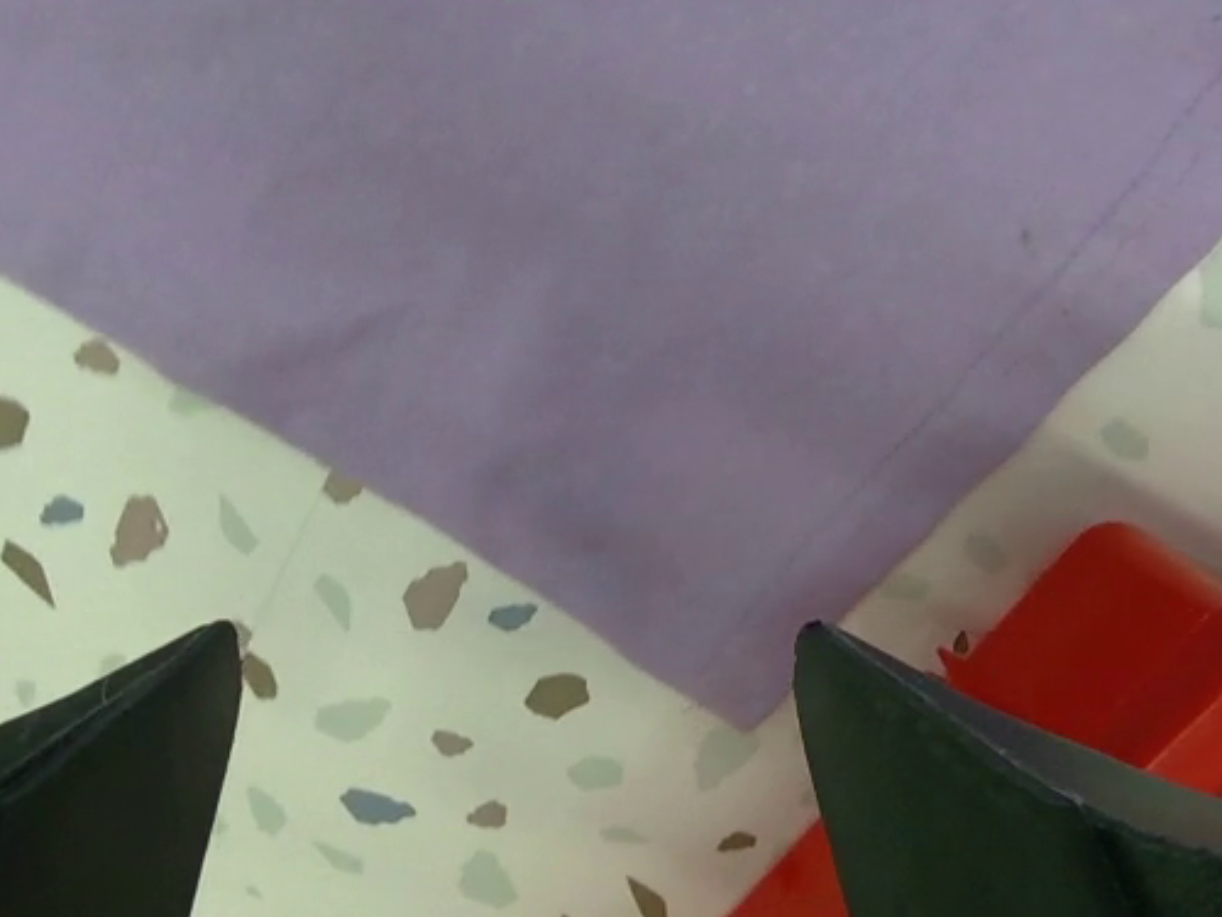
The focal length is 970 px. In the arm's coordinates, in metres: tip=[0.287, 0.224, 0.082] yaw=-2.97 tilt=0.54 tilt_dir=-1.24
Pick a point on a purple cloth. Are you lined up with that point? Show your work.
Purple cloth: pixel (675, 255)
Spot straight below the gripper: (547, 501)
Gap right in the image ≈ 0.025 m
Gap up in the image ≈ 0.053 m
Image right, in the arm's axes = (cos(yaw), sin(yaw)) = (cos(-2.97), sin(-2.97)) = (-0.985, -0.171)
Image up, in the arm's axes = (-sin(yaw), cos(yaw)) = (0.171, -0.985)
Move = gap right × image right + gap up × image up = 0.025 × (-0.985, -0.171) + 0.053 × (0.171, -0.985) = (-0.016, -0.056) m
Target = tip + move = (0.287, 0.224) + (-0.016, -0.056) = (0.271, 0.168) m
Length of the move = √((-0.016)² + (-0.056)²) = 0.058 m
Lined up (within 0.02 m)? 0.058 ≥ 0.02, so no
